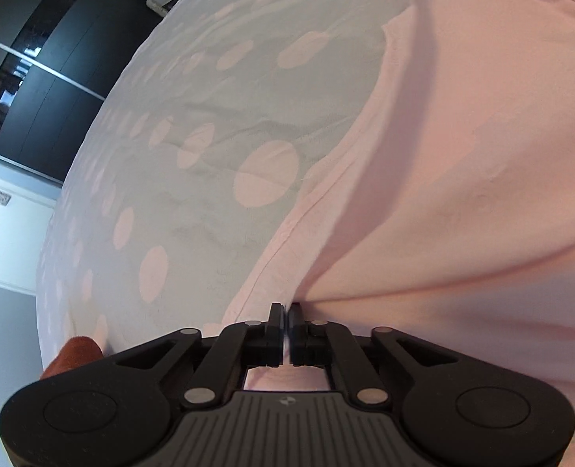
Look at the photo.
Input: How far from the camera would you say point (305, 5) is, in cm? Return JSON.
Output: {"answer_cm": 34.1}
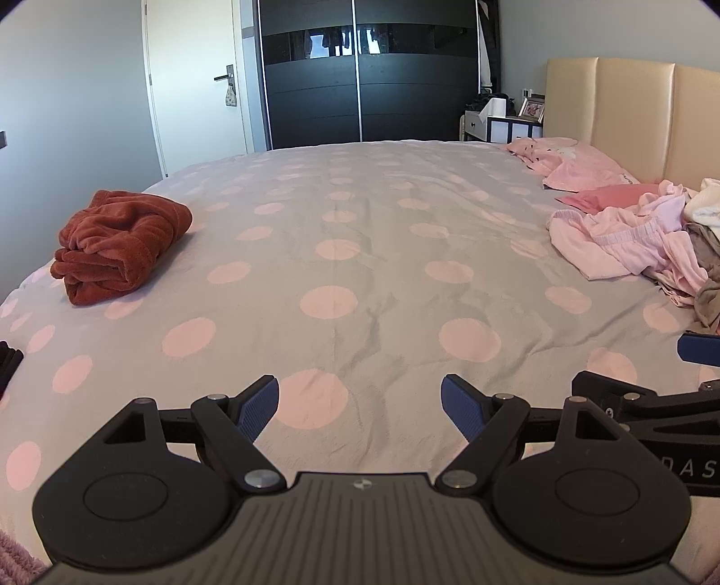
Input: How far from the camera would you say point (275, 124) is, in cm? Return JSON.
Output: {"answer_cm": 224.4}
